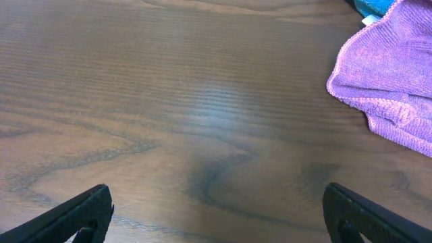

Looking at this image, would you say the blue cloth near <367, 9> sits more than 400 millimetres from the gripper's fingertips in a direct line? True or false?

false

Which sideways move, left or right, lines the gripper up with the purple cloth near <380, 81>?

right

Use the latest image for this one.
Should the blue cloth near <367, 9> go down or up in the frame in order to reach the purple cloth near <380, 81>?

down

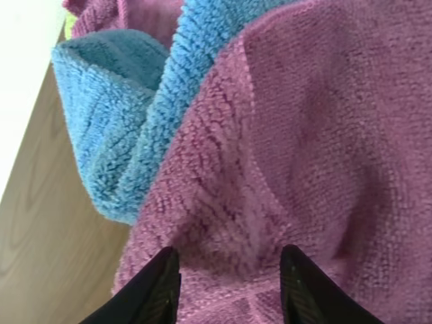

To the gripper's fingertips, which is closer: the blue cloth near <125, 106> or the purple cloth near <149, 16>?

the blue cloth

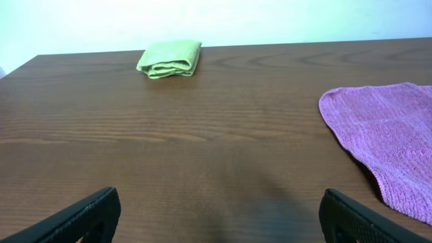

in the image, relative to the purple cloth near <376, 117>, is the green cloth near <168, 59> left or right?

left

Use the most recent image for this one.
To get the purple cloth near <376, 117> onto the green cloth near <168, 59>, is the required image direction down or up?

up

